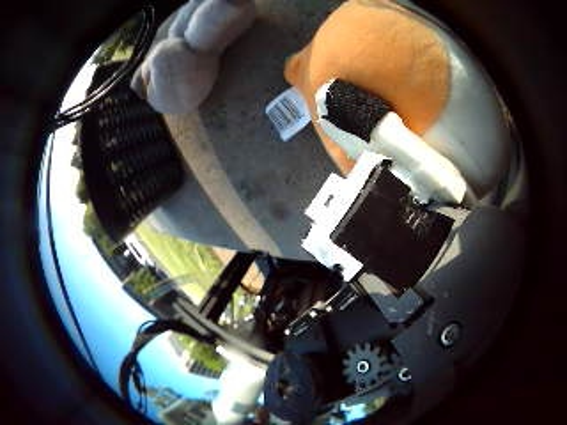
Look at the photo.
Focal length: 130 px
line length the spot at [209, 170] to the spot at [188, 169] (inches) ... 1.9
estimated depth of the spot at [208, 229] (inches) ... 10.4
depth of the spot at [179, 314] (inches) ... 10.7
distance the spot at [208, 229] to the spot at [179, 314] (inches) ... 12.6
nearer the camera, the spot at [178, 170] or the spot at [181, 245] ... spot at [178, 170]
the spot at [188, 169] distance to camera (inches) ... 7.0
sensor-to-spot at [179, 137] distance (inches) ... 5.8
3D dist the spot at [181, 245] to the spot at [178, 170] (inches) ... 105.7
